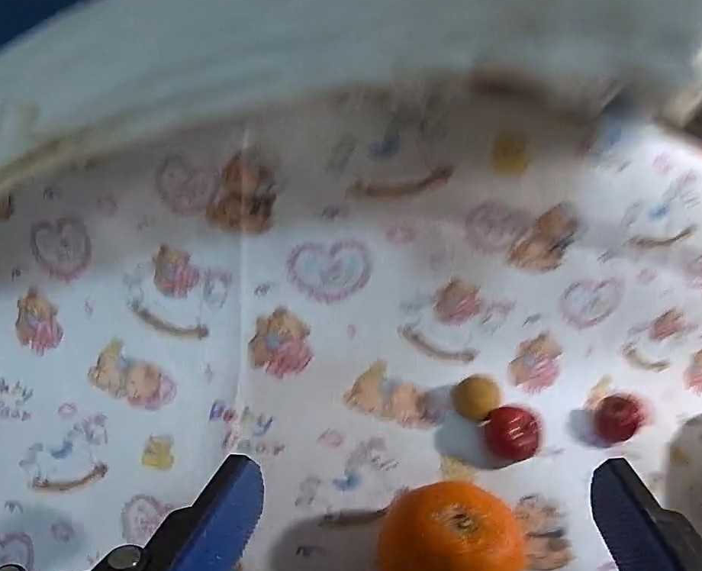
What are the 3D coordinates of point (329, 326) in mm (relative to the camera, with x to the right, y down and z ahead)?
(-10, 19, 219)

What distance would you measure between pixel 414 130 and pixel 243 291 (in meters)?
0.101

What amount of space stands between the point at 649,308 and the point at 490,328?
9.4cm

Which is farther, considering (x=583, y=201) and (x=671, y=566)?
(x=583, y=201)

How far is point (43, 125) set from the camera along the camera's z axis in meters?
0.105

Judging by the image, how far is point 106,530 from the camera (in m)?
0.147

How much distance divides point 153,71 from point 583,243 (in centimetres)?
18.6

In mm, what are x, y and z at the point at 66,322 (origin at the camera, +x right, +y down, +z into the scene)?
(-145, 14, 205)

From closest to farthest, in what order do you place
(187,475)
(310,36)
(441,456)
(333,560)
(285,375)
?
(310,36) → (333,560) → (187,475) → (441,456) → (285,375)

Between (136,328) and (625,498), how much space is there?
0.688 ft

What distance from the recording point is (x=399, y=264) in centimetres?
20.3

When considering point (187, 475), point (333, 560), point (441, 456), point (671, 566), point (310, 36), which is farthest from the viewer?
point (441, 456)

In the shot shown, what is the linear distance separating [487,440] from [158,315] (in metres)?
0.162

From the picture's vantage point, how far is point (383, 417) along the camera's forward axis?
0.212 meters

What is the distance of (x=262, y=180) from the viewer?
0.594 feet

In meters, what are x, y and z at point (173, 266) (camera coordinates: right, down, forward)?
(-0.080, -0.010, 0.201)

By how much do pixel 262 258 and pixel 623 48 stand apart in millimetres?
163

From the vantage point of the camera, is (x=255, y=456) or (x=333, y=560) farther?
(x=255, y=456)

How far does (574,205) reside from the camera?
18.5 cm

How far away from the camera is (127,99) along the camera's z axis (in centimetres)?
10.5

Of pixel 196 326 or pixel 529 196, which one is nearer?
pixel 529 196

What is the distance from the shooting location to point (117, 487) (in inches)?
6.49

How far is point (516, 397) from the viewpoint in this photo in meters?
0.226
